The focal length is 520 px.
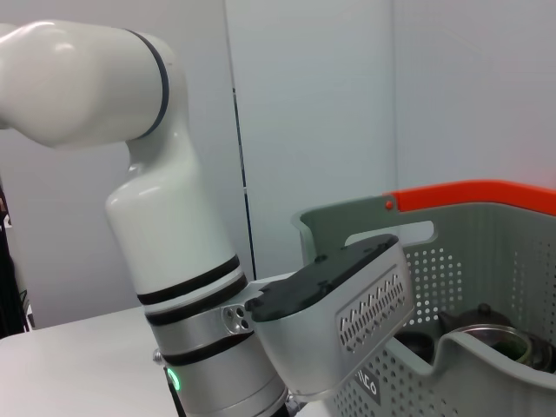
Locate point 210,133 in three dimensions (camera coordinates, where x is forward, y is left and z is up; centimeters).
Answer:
(90.1, 12.4, 13.5)

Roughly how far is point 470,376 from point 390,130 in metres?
0.713

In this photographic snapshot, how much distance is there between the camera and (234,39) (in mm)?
867

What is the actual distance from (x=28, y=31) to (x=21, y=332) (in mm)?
1203

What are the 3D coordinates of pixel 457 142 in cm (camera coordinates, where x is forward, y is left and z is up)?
(74.7, -24.6, 9.8)

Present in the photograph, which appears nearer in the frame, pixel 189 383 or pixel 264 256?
pixel 189 383

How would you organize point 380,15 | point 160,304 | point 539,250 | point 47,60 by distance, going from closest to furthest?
point 47,60
point 160,304
point 539,250
point 380,15

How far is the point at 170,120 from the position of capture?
0.943 feet

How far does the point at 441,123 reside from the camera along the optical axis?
2.542 ft

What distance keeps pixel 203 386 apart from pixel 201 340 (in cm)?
2.4

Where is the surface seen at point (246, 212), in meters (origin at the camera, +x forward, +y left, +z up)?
(0.957, 0.067, 0.000)

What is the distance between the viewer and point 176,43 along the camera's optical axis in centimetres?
84.9

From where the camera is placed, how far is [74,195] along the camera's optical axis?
85.7cm

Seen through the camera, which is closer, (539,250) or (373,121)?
(539,250)

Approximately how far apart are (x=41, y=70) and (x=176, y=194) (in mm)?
87

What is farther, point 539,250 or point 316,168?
point 316,168

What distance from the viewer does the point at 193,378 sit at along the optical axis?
0.924ft

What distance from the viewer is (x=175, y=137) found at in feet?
0.949

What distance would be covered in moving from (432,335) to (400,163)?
372 millimetres

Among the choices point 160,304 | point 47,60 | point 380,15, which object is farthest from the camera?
point 380,15

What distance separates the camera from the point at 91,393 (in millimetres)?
607

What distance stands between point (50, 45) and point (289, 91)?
0.688 meters

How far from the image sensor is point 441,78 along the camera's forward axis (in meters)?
0.757
